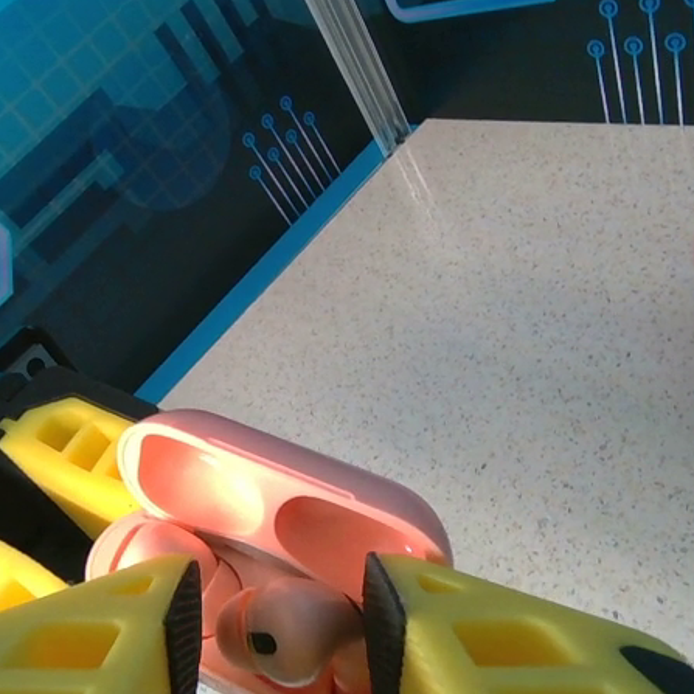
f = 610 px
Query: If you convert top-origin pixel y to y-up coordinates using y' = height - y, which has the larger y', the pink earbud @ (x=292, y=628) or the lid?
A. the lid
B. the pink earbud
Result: A
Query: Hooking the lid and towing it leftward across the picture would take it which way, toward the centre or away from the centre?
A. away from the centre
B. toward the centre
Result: A
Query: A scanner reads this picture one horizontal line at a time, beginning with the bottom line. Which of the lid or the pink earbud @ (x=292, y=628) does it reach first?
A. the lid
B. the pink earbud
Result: B
